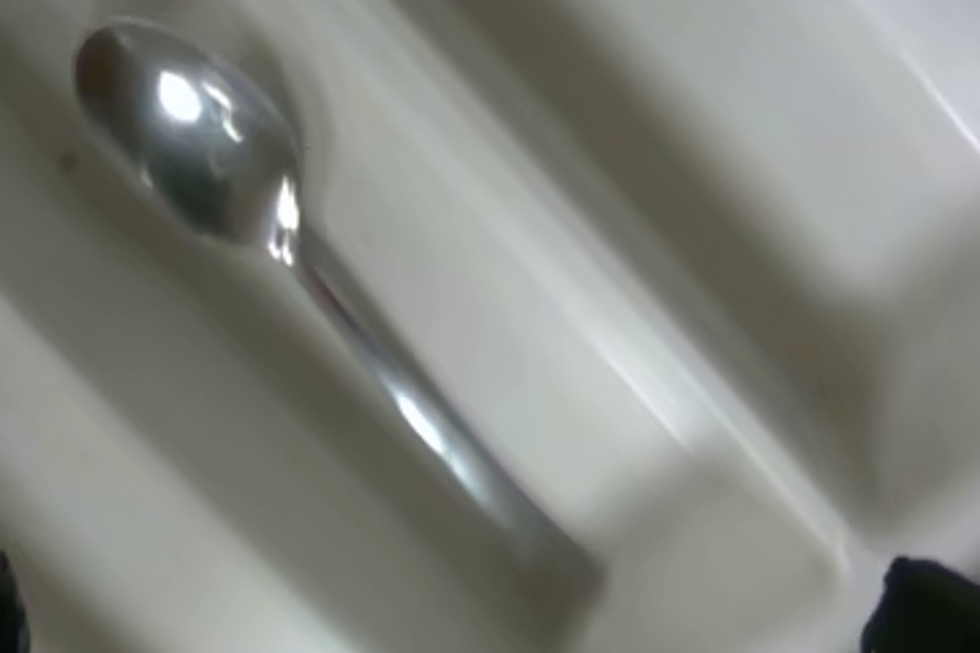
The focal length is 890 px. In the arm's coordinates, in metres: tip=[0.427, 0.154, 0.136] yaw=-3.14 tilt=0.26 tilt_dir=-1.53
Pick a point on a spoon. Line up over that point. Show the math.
Spoon: at (200, 137)
Where the gripper would land: (458, 313)
Error right in the picture ~ -0.067 m
Error up in the picture ~ 0.047 m
Picture right, in the arm's axes = (cos(yaw), sin(yaw)) = (cos(-3.14), sin(-3.14)) = (-1.000, -0.002)
Picture up, in the arm's axes = (-sin(yaw), cos(yaw)) = (0.002, -1.000)
Move = error right * picture right + error up * picture up = -0.067 * (-1.000, -0.002) + 0.047 * (0.002, -1.000) = (0.067, -0.047) m
New position = tip + move = (0.427, 0.154) + (0.067, -0.047) = (0.494, 0.107) m
Distance to move = sqrt(0.067**2 + (-0.047)**2) = 0.082 m
Lined up to begin with (within 0.02 m)? 0.082 >= 0.02, so no
